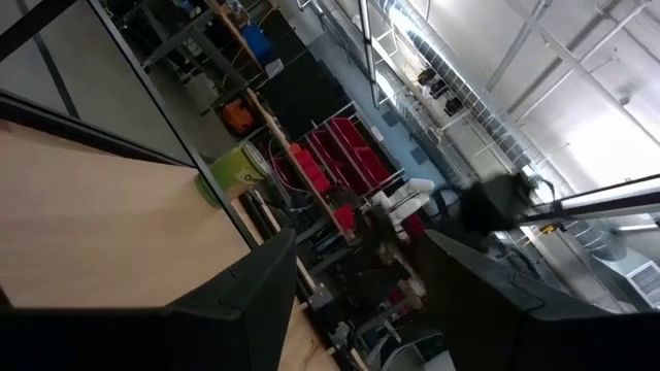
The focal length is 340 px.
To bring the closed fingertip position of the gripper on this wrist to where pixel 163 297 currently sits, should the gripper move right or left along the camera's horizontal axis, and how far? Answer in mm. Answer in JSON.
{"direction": "left", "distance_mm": 163}

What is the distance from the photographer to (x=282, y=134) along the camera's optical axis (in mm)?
3622

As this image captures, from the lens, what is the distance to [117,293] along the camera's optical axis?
0.26 m

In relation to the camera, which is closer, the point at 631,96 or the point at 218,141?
the point at 631,96

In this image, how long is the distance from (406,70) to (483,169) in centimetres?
164.3

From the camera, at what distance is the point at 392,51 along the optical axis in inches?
179.51

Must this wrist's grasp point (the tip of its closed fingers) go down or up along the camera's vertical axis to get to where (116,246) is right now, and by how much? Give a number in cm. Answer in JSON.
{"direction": "down", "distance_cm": 3.1}

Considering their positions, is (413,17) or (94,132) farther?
(413,17)

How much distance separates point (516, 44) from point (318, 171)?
2128 mm

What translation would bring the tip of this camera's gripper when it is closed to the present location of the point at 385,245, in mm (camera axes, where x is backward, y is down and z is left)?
(-293, 50, -54)

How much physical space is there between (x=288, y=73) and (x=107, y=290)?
378.2cm

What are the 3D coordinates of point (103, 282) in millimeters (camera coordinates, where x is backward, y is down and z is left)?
(-252, 72, 174)

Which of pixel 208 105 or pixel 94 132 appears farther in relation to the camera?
pixel 208 105

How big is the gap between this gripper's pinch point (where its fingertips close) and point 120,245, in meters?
0.27

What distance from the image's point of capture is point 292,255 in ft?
0.30

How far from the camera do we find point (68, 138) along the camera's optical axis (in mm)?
373

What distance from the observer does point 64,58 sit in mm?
2235

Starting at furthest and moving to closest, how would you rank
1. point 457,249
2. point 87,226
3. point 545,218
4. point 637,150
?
point 545,218
point 637,150
point 87,226
point 457,249

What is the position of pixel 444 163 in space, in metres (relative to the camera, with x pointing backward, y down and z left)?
(-4.467, -0.340, -1.509)

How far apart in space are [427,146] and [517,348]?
4746 mm

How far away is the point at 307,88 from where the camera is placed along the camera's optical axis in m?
3.76

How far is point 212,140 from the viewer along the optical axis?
3.79m

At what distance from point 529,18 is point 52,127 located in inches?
114.40

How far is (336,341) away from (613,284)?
365.4 centimetres

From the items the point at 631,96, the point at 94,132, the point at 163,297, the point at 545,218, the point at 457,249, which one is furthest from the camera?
the point at 545,218

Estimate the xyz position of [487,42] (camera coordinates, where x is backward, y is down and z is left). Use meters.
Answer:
(-3.182, -1.402, -1.489)

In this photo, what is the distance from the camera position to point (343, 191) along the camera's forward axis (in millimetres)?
3485
